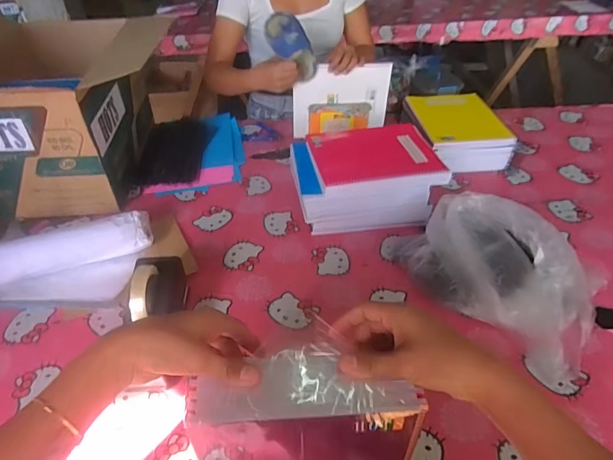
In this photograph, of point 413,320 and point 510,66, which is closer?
point 413,320

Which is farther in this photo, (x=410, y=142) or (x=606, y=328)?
(x=410, y=142)

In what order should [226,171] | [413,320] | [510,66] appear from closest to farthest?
[413,320] → [226,171] → [510,66]

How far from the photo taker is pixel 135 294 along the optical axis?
0.63m

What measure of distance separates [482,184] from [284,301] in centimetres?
61.0

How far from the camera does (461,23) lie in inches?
85.30

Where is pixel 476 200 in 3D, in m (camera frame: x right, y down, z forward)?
(0.324, -0.056, 0.821)

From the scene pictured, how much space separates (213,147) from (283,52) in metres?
0.33

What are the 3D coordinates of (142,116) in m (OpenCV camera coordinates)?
(-0.480, -0.333, 1.216)

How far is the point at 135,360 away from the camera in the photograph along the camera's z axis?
1.114ft

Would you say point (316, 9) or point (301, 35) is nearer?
point (301, 35)

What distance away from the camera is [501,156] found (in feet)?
3.53

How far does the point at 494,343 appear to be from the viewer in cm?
70.2

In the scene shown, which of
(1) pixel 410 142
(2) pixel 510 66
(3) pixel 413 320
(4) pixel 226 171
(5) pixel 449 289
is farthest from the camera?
(2) pixel 510 66

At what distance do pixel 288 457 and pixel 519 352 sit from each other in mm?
387

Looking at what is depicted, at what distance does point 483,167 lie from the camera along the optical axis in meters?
1.09

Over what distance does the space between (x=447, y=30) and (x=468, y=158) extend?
1.43 meters

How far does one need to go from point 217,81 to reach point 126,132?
0.953 feet

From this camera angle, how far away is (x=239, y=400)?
14.75 inches

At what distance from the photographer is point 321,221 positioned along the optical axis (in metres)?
0.87

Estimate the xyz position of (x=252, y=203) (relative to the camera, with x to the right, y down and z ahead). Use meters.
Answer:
(-0.131, -0.064, 1.015)

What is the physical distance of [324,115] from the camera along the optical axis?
1.18m

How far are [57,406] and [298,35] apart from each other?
925 mm
